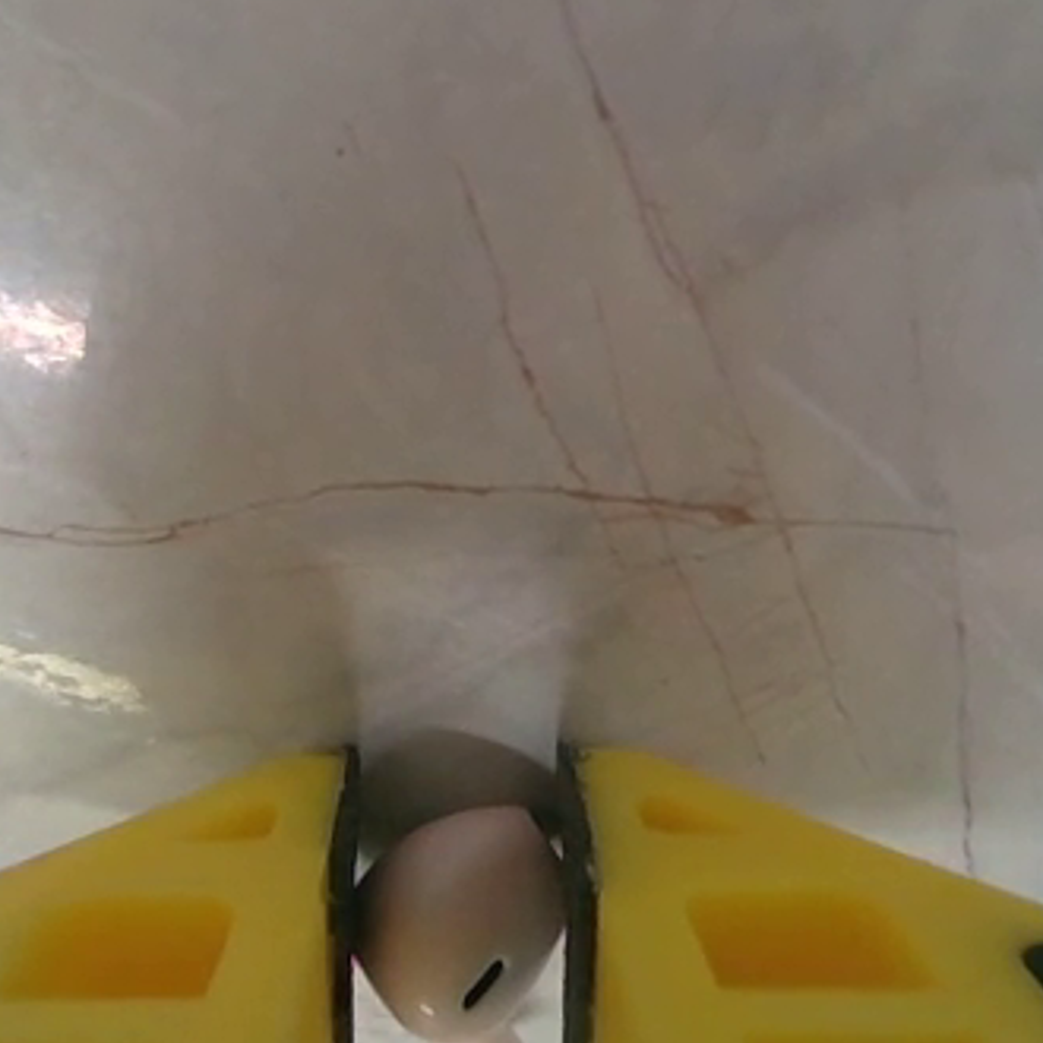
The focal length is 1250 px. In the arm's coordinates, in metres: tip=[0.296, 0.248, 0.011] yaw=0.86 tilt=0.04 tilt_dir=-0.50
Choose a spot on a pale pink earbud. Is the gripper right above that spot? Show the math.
Pale pink earbud: at (459, 933)
Spot straight below the gripper: (457, 820)
Gap right in the picture ≈ 0.001 m
Gap up in the picture ≈ -0.002 m
Picture right, in the arm's axes = (cos(yaw), sin(yaw)) = (cos(0.86), sin(0.86)) = (0.652, 0.758)
Picture up, in the arm's axes = (-sin(yaw), cos(yaw)) = (-0.758, 0.652)
Move = gap right × picture right + gap up × picture up = 0.001 × (0.652, 0.758) + (-0.002) × (-0.758, 0.652) = (0.002, -0.001) m
New position = tip + move = (0.296, 0.248) + (0.002, -0.001) = (0.298, 0.247) m
Distance to move = √(0.002² + (-0.001)²) = 0.002 m
Lined up (within 0.02 m)? 0.002 < 0.02, so yes
